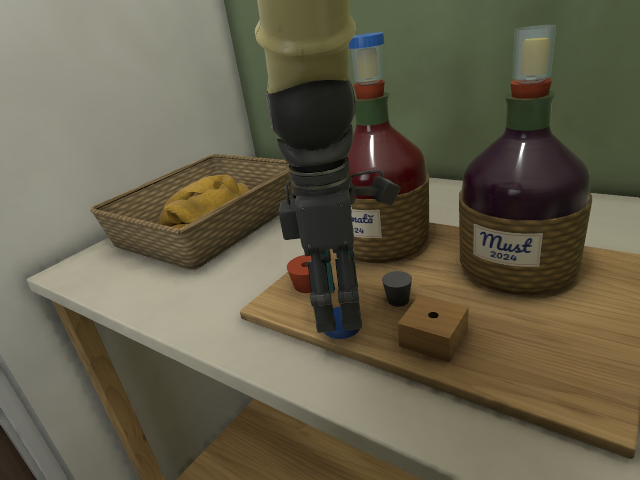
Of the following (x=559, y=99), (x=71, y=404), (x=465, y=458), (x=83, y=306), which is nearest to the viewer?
(x=465, y=458)

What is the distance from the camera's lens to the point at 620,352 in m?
0.475

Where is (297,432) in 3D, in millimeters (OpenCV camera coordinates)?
(-61, 526, 1248)

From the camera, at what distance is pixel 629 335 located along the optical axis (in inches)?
19.45

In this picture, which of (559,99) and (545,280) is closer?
(545,280)

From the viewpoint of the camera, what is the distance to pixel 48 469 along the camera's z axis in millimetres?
1016

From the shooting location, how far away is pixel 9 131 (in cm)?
79.9

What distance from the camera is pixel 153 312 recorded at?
0.685 metres

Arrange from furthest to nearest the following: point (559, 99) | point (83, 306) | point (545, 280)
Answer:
point (559, 99)
point (83, 306)
point (545, 280)

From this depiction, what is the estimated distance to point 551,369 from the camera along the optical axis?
1.531ft

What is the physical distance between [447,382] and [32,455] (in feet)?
3.226

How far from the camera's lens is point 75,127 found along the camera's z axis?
0.889 meters

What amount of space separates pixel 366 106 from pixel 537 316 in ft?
1.136

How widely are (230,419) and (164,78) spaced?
1.000 m

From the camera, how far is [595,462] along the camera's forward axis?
39.0cm

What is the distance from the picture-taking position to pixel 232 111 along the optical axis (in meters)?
1.213

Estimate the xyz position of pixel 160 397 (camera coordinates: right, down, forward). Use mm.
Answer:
(-410, 405, 1174)

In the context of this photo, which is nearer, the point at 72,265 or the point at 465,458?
the point at 465,458

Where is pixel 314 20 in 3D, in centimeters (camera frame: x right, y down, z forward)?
(-0.4, -16.7, 34.7)

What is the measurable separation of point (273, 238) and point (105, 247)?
0.350 meters

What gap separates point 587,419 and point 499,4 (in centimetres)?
69.7

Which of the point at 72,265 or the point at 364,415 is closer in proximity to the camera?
the point at 364,415

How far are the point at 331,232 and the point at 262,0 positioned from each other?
0.716 ft
